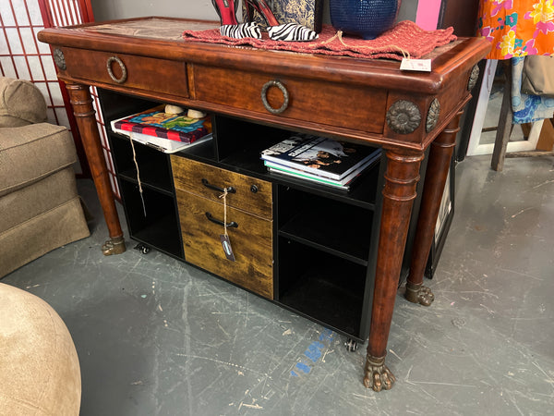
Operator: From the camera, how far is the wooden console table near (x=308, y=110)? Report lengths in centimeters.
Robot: 151.7 centimeters.
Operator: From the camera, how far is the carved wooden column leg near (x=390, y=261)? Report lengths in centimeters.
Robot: 159.9 centimeters.
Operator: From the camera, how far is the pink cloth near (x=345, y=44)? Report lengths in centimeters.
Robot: 156.5 centimeters.
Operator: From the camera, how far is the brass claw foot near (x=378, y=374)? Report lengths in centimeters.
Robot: 176.7 centimeters.
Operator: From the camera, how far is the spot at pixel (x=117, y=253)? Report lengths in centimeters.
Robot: 240.7 centimeters.
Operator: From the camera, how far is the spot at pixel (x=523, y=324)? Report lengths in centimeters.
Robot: 198.7 centimeters.
